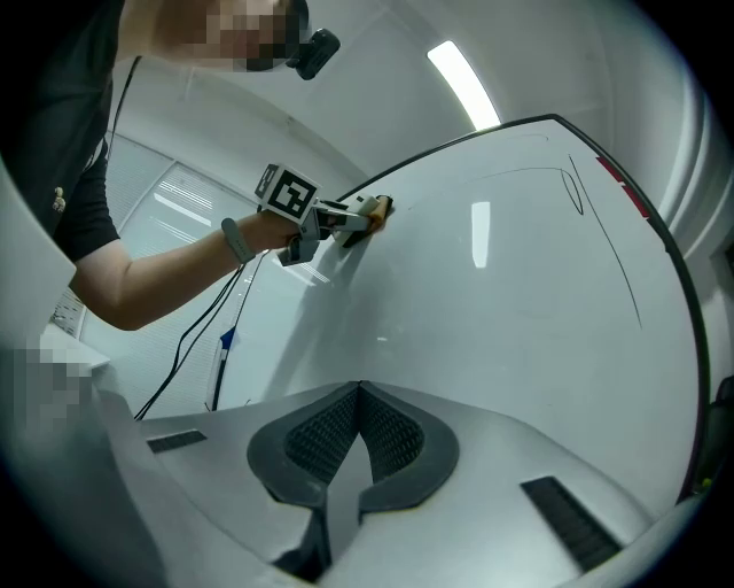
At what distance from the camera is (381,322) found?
8.53 inches

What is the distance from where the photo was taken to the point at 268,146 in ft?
4.192

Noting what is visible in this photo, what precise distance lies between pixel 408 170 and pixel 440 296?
0.304m

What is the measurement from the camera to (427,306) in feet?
0.610

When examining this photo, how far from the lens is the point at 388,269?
0.247 metres

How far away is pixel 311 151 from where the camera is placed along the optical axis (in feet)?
5.188

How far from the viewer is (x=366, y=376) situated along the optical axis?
197 mm

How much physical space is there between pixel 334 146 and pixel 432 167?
185.6 cm

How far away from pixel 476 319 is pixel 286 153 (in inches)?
84.46

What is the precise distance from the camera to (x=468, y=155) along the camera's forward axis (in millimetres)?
230

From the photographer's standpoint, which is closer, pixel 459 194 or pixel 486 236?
pixel 486 236

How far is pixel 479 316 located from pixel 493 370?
0.050 metres

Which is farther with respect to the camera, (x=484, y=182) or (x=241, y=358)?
(x=241, y=358)

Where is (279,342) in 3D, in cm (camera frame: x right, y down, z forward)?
(-20.1, 11.2, 37.2)

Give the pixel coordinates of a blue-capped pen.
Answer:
(227, 340)

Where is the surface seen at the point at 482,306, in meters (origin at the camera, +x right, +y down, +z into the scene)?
(0.112, 0.011, 0.148)

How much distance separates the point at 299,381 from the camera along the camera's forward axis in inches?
10.62

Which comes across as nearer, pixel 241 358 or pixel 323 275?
pixel 323 275
